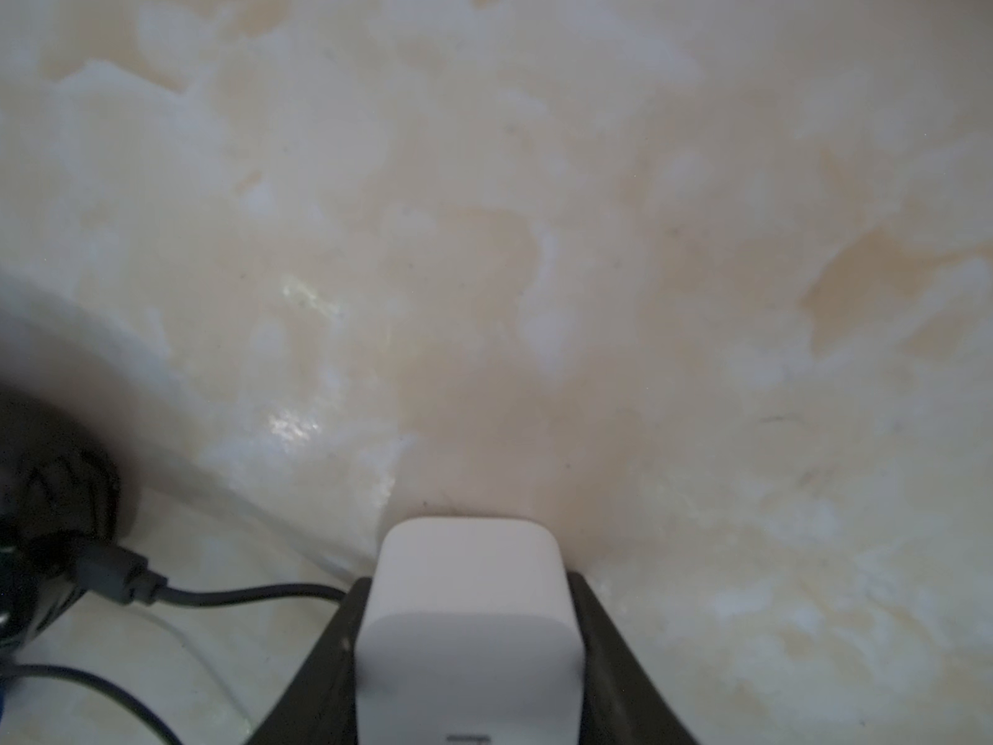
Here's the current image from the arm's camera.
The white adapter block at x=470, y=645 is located 28 mm from the end effector's fingertips.
